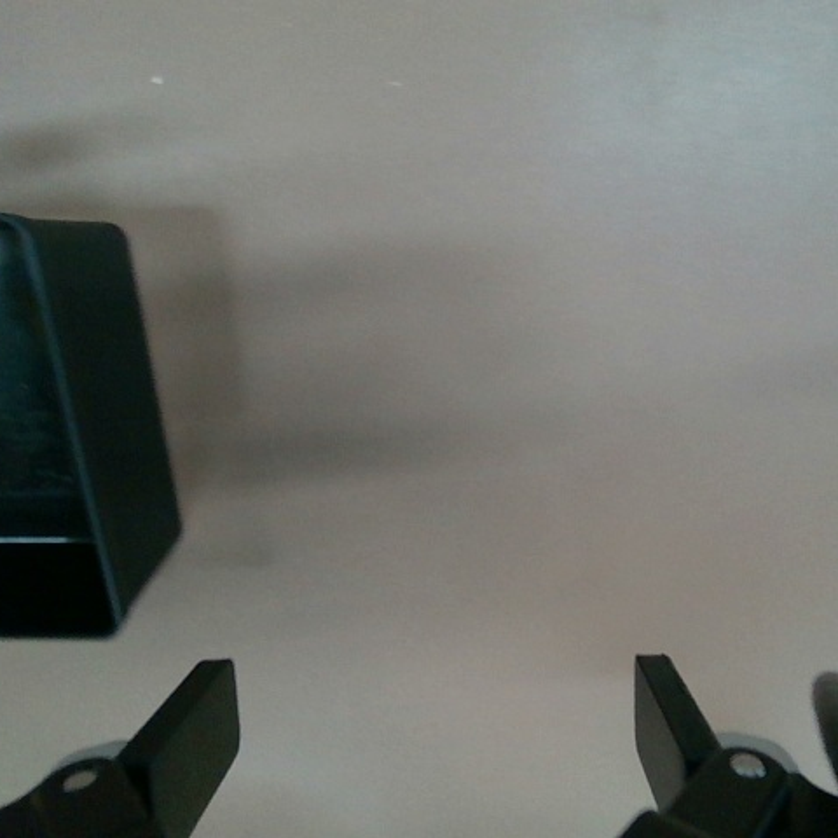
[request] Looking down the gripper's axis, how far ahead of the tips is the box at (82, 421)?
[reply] Still 19.9 cm.
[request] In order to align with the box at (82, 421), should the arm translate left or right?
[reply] Pretty sure it's left.
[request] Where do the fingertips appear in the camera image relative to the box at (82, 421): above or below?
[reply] In the camera image, the fingertips are below the box at (82, 421).
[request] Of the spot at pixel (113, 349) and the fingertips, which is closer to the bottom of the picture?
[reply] The fingertips are closer to the bottom edge than the spot at pixel (113, 349).
